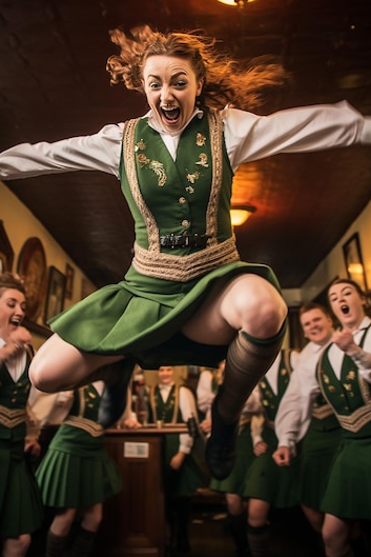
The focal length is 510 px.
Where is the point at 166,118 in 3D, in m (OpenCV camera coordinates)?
(-0.04, -0.38, 1.20)

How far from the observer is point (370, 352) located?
7.87 feet

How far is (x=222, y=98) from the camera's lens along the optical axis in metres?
1.38

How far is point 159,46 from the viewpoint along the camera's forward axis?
1207mm

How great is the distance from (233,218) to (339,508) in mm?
2491

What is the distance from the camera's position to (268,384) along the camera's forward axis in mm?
3649

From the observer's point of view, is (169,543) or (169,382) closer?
(169,543)

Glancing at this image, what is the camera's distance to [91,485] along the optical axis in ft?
10.4

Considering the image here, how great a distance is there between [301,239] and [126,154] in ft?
13.7

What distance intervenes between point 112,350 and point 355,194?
12.5 ft

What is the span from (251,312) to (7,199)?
3452 mm

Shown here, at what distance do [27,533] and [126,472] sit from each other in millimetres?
1355

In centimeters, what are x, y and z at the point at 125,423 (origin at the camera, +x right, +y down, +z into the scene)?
(-45, 108, 379)

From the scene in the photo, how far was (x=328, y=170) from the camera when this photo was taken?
393 cm

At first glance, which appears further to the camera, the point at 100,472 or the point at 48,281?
the point at 48,281

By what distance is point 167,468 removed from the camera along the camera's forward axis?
167 inches

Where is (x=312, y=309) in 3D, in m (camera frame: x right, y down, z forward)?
(0.81, 0.20, 3.28)

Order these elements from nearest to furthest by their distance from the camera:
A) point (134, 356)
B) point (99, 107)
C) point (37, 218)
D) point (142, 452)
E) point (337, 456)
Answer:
point (134, 356), point (337, 456), point (99, 107), point (142, 452), point (37, 218)

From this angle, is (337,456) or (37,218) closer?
(337,456)

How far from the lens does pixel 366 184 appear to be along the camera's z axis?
4225 mm

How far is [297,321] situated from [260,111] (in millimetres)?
4547

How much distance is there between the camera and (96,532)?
3.30m

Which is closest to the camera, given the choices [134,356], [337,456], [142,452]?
[134,356]
